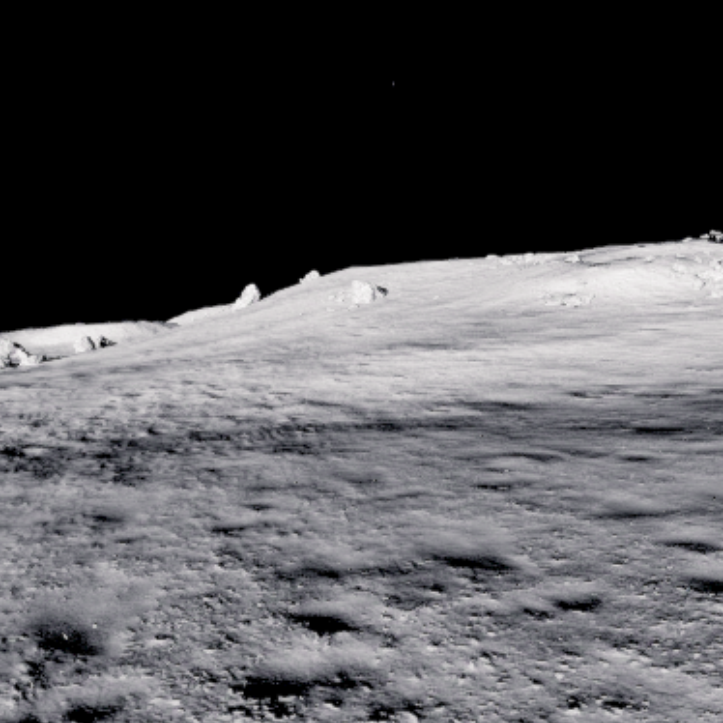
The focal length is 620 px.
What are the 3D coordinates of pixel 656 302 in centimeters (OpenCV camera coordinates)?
(1742, -335, 3766)

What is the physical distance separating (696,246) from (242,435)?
48.0 metres

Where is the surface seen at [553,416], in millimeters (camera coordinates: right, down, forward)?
(4765, 1438, 15621)

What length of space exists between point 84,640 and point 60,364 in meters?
65.3

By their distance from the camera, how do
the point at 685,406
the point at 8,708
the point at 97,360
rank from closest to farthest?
the point at 8,708
the point at 685,406
the point at 97,360

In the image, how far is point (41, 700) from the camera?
4566 mm

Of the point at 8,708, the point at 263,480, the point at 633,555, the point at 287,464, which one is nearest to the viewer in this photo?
the point at 8,708

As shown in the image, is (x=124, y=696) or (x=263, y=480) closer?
(x=124, y=696)

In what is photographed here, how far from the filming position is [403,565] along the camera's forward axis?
266 inches

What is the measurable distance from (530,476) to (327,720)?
6691mm

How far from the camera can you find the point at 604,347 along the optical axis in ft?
92.6

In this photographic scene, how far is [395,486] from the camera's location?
10.1 m

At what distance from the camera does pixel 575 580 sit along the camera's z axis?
6.08m

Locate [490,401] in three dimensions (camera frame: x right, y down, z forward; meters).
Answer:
(3.89, 1.29, 19.09)

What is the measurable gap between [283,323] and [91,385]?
26.5 meters

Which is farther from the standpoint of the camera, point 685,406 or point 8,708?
point 685,406

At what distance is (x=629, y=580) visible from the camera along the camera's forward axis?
600cm

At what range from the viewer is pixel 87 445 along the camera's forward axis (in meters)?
16.8

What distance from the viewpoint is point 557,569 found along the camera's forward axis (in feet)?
20.9

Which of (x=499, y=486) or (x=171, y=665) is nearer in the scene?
(x=171, y=665)

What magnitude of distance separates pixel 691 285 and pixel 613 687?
40418 mm

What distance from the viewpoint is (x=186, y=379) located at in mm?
31581

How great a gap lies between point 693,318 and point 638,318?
262cm
